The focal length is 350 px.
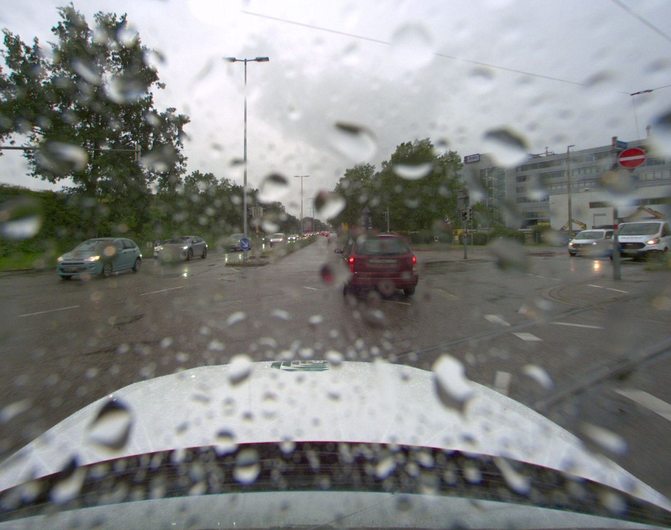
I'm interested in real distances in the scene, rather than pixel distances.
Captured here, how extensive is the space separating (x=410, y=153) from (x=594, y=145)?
146 feet

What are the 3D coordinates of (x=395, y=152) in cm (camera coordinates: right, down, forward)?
(970, -1871, 5907)

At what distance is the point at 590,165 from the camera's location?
1177 centimetres

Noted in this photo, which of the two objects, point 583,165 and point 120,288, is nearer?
point 120,288

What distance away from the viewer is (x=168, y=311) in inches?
259

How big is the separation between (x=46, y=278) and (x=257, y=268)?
339 inches

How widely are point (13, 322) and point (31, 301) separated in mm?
2384

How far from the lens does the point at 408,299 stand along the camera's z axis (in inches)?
310

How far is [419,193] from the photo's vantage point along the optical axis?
51.5 m

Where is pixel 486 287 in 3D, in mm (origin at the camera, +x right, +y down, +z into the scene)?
(3887, 533, 9925)

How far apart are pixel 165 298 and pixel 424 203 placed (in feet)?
161

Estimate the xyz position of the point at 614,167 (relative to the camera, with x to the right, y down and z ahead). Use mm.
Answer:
(8352, -2981, 11532)

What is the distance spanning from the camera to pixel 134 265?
14.4 m

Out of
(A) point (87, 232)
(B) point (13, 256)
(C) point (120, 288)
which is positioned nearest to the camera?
(C) point (120, 288)

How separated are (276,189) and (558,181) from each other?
37.5 feet

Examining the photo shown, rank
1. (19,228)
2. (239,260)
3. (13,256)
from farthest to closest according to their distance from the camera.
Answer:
(19,228) > (13,256) > (239,260)

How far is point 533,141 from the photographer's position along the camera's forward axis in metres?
12.1

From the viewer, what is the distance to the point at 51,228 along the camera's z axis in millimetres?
28494

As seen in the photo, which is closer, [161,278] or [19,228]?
[161,278]

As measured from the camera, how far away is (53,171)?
2670 cm

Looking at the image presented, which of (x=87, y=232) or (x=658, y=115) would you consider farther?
(x=87, y=232)

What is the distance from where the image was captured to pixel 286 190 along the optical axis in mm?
17191

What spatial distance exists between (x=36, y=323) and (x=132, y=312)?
152 centimetres
